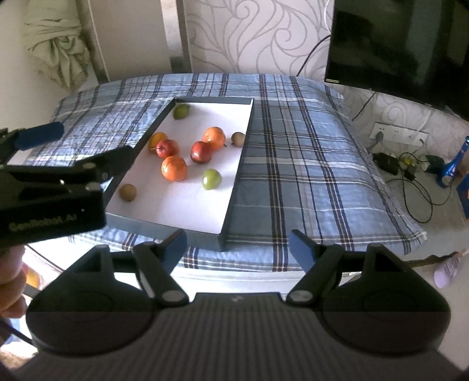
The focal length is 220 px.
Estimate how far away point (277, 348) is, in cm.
3.7
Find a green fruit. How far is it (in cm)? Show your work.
Pixel: (212, 178)
Edges: (212, 168), (212, 189)
Span in pixels = 189 - 168 = 21 px
Physical span ≈ 2.8 cm
Depth = focal length × physical span / span in pixels = 220 × 2.8 / 21 = 29.3 cm
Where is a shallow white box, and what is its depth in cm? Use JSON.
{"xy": [163, 207], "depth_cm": 28.8}
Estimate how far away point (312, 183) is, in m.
0.309
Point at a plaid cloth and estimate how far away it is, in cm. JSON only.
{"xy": [308, 178], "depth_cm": 31.5}
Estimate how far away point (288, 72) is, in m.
0.675
